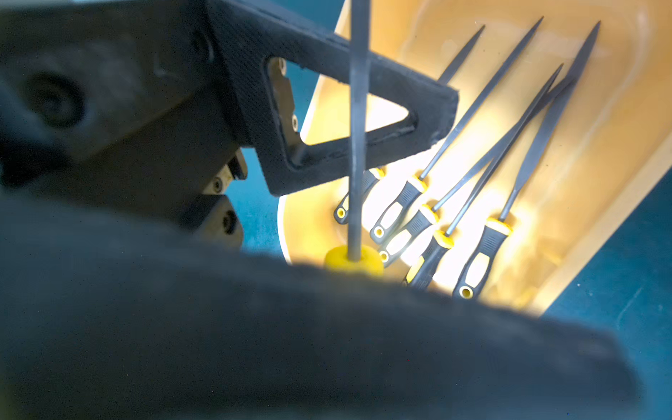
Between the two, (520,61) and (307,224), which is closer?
(520,61)

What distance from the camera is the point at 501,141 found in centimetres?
16.2

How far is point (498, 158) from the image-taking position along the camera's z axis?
0.527ft

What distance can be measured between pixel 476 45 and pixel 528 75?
0.130 ft

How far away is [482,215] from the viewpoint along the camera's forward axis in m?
0.172

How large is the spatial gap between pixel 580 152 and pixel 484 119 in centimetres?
5.6

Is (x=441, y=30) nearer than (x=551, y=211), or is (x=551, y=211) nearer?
(x=551, y=211)

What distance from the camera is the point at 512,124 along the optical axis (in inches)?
6.27

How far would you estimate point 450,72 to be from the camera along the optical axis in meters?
0.177

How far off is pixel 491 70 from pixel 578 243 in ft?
0.393

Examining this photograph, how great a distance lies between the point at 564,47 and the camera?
143 millimetres

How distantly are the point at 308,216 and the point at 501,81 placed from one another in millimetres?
170

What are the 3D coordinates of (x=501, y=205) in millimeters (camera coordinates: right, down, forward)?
(114, -3, 165)

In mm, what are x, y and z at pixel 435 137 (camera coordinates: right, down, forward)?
(35, -24, 85)

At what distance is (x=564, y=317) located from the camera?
0.151 m

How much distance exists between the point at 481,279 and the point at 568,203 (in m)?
0.068

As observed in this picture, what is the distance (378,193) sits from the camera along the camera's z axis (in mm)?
212

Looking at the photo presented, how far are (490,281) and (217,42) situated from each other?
0.656ft

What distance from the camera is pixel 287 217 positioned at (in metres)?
0.199

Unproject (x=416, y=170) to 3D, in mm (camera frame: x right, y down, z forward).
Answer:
(65, -30, 195)

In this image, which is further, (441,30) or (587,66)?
(441,30)
